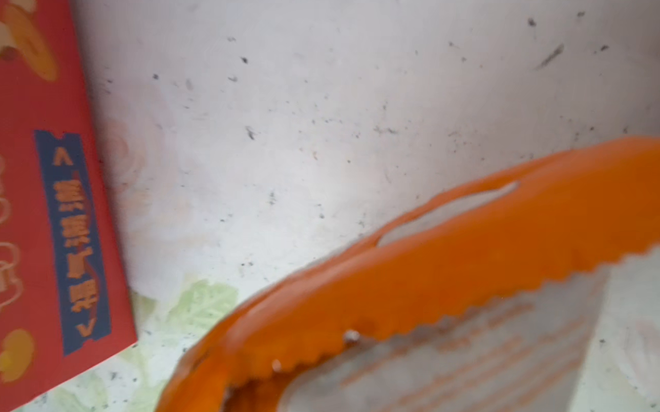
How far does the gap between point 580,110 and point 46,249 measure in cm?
24.3

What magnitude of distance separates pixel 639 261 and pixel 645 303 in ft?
0.06

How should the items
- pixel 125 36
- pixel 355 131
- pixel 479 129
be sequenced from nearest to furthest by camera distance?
pixel 479 129, pixel 355 131, pixel 125 36

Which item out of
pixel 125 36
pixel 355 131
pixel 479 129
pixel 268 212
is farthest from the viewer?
pixel 125 36

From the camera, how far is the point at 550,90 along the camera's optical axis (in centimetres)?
12.7

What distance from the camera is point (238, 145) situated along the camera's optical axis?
0.18 m

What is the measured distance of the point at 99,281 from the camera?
0.20 m

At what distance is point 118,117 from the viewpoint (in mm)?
208

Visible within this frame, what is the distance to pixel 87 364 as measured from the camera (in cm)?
19.5

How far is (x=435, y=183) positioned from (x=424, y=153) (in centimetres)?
1.3

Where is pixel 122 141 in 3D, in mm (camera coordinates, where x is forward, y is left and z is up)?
(209, 109, 31)

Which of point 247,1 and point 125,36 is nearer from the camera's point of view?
point 247,1

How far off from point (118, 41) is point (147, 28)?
19 millimetres

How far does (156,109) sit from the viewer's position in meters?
0.20

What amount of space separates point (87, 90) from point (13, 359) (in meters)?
0.13

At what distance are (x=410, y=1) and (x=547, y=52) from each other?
0.188 ft

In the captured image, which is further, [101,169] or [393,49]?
[101,169]

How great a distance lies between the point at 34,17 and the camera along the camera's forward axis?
0.623ft

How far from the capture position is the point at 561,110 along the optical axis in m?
0.13

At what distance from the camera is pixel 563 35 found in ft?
0.41

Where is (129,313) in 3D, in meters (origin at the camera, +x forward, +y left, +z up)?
(0.220, 0.117, -0.062)

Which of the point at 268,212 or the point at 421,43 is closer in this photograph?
the point at 421,43

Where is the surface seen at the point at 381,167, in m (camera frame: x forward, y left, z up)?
(0.155, -0.024, 0.015)
